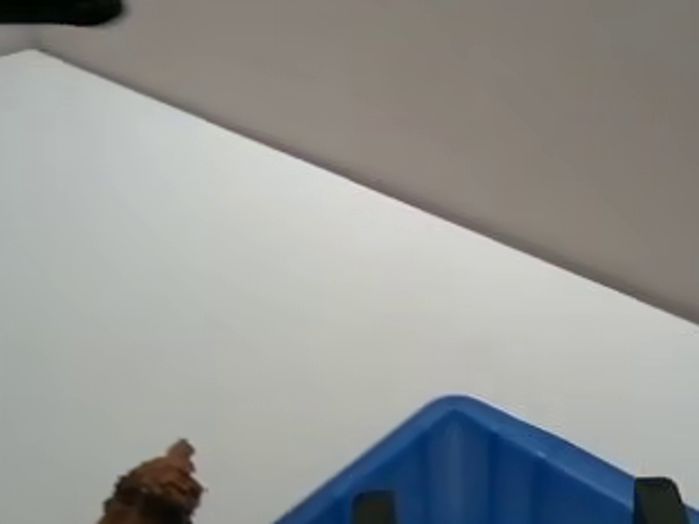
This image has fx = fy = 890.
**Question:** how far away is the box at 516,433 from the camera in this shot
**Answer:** about 0.329 metres

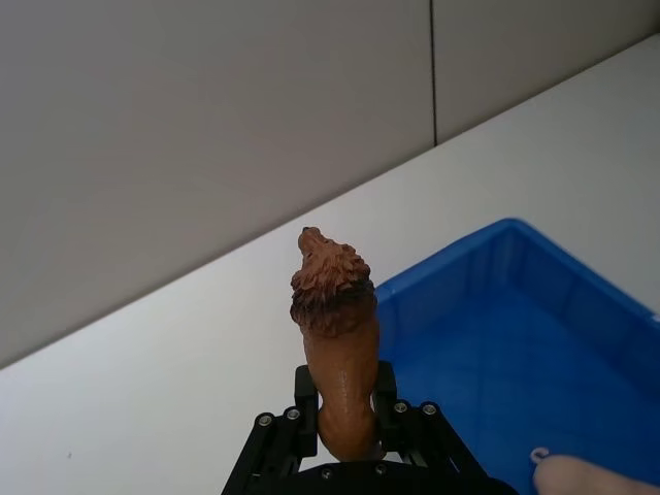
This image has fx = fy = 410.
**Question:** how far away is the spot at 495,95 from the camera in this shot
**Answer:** about 0.550 metres

